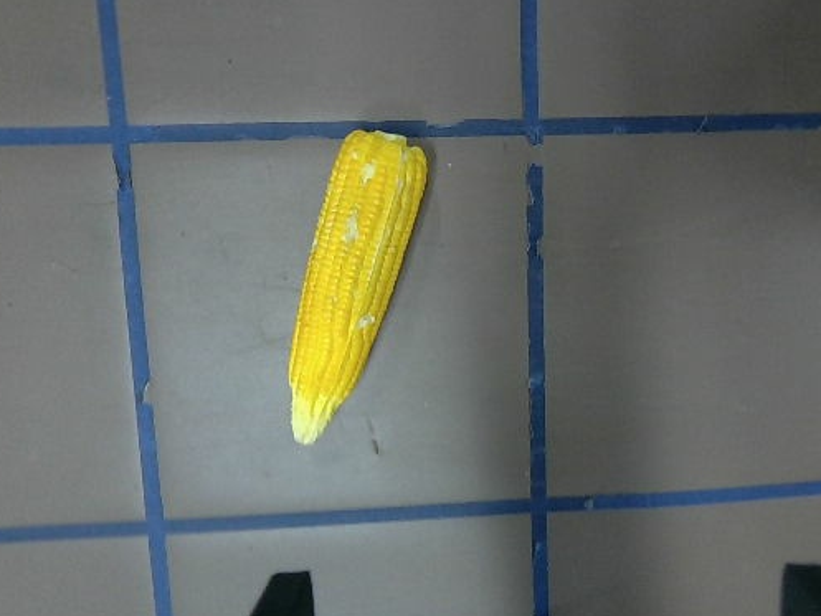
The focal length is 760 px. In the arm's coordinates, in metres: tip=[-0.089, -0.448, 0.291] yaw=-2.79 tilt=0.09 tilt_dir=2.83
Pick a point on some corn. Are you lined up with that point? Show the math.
Corn: at (375, 185)
Going straight down, the gripper lands at: (468, 328)
Error right in the picture: about -0.049 m
Error up in the picture: about 0.084 m
Picture right, in the arm's axes = (cos(yaw), sin(yaw)) = (cos(-2.79), sin(-2.79)) = (-0.939, -0.344)
Picture up, in the arm's axes = (-sin(yaw), cos(yaw)) = (0.344, -0.939)
Move = error right * picture right + error up * picture up = -0.049 * (-0.939, -0.344) + 0.084 * (0.344, -0.939) = (0.075, -0.062) m
New position = tip + move = (-0.089, -0.448) + (0.075, -0.062) = (-0.014, -0.510) m
Length of the move = sqrt(0.075^2 + (-0.062)^2) = 0.097 m
Lined up (within 0.02 m)? 0.097 >= 0.02, so no
